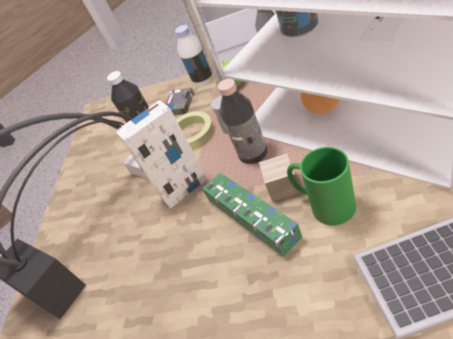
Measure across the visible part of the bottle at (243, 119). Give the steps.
Actual size ≈ 5.9 cm
Endpoints: (225, 127), (255, 115)
Size in the image = sqrt((255 - 225)^2 + (127 - 115)^2) = 32 px
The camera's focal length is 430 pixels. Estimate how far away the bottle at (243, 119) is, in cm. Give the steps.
Depth = focal length * actual size / size in the image = 430 * 5.9 / 32 = 79.3 cm
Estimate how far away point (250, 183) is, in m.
0.812
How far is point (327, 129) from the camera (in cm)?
83.5
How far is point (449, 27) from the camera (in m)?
0.692
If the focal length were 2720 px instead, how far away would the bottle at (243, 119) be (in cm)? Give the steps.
Depth = focal length * actual size / size in the image = 2720 * 5.9 / 32 = 501.5 cm
